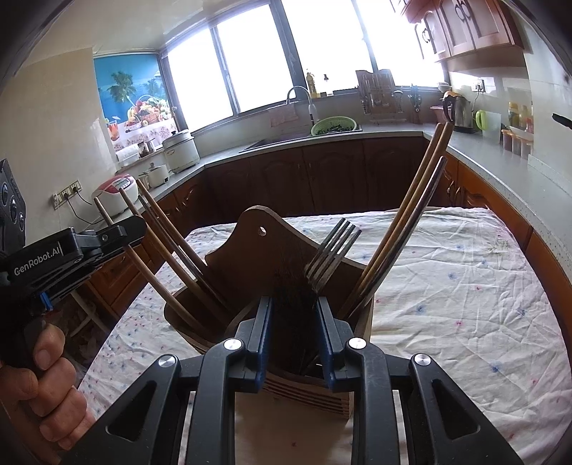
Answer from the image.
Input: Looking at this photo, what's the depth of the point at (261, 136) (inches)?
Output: 68.6 inches.
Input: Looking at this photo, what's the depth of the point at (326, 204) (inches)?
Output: 53.8 inches.
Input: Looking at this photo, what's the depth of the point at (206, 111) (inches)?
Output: 73.0 inches.
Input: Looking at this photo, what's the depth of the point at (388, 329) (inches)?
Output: 9.0 inches.
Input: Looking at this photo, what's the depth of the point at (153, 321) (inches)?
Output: 12.9 inches.
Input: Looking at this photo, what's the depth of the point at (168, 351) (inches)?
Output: 10.6 inches.
